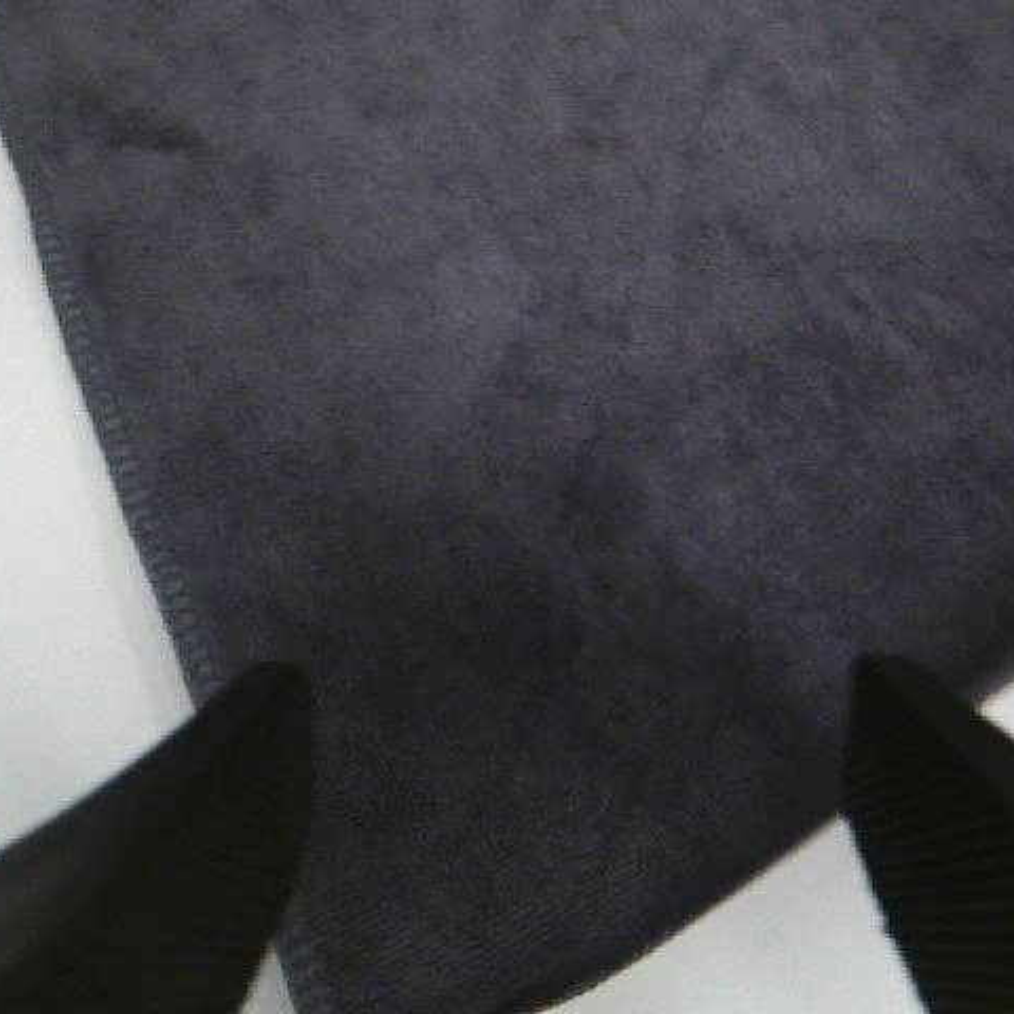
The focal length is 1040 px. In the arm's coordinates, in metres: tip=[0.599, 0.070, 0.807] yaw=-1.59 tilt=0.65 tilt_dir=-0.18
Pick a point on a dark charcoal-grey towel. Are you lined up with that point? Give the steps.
Dark charcoal-grey towel: at (573, 370)
Going straight down, the gripper lands at: (513, 743)
Gap right in the picture ≈ 0.011 m
Gap up in the picture ≈ 0.079 m
Picture right, in the arm's axes = (cos(yaw), sin(yaw)) = (cos(-1.59), sin(-1.59)) = (-0.019, -1.000)
Picture up, in the arm's axes = (-sin(yaw), cos(yaw)) = (1.000, -0.019)
Move = gap right * picture right + gap up * picture up = 0.011 * (-0.019, -1.000) + 0.079 * (1.000, -0.019) = (0.079, -0.013) m
Target = tip + move = (0.599, 0.070) + (0.079, -0.013) = (0.678, 0.057) m
Distance to move = sqrt(0.079^2 + (-0.013)^2) = 0.080 m
Lined up (within 0.02 m)? 0.080 >= 0.02, so no
